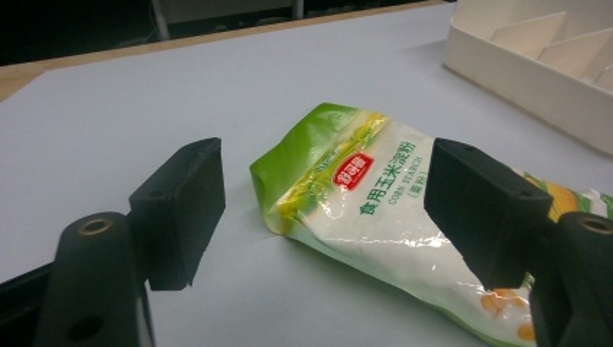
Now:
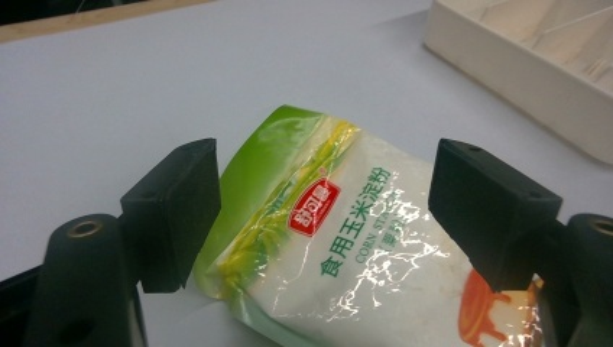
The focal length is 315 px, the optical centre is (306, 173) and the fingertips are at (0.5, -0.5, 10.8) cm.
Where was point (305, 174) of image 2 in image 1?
[346, 147]
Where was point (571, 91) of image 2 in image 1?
[573, 91]
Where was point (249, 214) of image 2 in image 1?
[301, 172]
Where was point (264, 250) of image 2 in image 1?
[314, 196]
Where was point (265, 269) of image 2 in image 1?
[315, 208]
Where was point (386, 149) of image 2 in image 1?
[411, 132]
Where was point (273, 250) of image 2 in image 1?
[322, 197]
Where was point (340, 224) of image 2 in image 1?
[375, 181]
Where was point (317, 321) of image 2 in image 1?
[358, 243]
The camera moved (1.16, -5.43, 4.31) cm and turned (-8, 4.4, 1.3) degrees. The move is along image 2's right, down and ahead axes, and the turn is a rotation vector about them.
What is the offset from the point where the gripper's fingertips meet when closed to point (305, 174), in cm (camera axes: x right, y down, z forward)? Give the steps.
Match in image 1: (346, 147)
Lens distortion: small
With the camera's turn undone = (346, 147) rotated by (8, -4.4, -1.3) degrees = (321, 102)
Disparity in y = 102 − 174 = -72 px
Pixels from centre = 102 − 173 = -71 px
Depth = (focal length × move down − pixels from centre × move ahead) / disparity = (315 × (-5.43) − (-71) × 4.31) / (-72) = (-1710.45 − (-306.01)) / (-72) = -1404.44 / (-72) = 19.5 cm
Right of the camera = (x − centre x) × depth / focal length = (305 − 306) × 19.5 / 315 = -0.1 cm
Down from the camera = (y − centre y) × depth / focal length = (174 − 173) × 19.5 / 315 = 0.1 cm
Offset = (right, down, depth) − fingertips = (-0.1, 0.1, 19.5) − (0.5, -0.5, 10.8) = (-0.6, 0.6, 8.7) cm
Between the fingers? no
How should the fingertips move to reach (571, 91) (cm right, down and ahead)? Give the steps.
Match in image 1: (573, 91)
Lens distortion: small
With the camera's turn undone = (573, 91) rotated by (8, -4.4, -1.3) degrees = (543, 43)
Disparity in y = 43 − 91 = -48 px
Pixels from centre = 43 − 173 = -130 px
Depth = (focal length × move down − pixels from centre × move ahead) / disparity = (315 × (-5.43) − (-130) × 4.31) / (-48) = (-1710.45 − (-560.3)) / (-48) = -1150.15 / (-48) = 24.0 cm
Right of the camera ≈ 20.4 cm
Down from the camera ≈ -6.3 cm
Offset = (right, down, depth) − fingertips = (20.4, -6.3, 24.0) − (0.5, -0.5, 10.8) = (19.9, -5.8, 13.2) cm
Between the fingers? no
